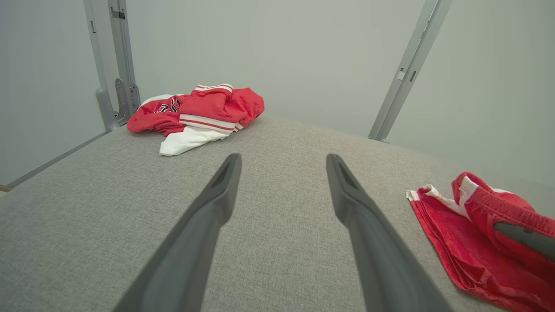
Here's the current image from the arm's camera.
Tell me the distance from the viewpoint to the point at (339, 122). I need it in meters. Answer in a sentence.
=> The depth of the point at (339, 122) is 0.802 meters.
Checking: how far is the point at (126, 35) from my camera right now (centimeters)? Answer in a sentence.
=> Along the camera's viewing axis, the point at (126, 35) is 75.1 centimeters out.
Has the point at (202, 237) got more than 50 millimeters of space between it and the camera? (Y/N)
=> Y
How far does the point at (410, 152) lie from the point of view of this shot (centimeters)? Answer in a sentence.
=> From the viewpoint of this photo, the point at (410, 152) is 45.6 centimeters away.
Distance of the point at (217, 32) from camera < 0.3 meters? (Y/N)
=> N
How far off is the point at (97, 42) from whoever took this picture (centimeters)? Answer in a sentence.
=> The range from the camera to the point at (97, 42) is 66.4 centimeters.
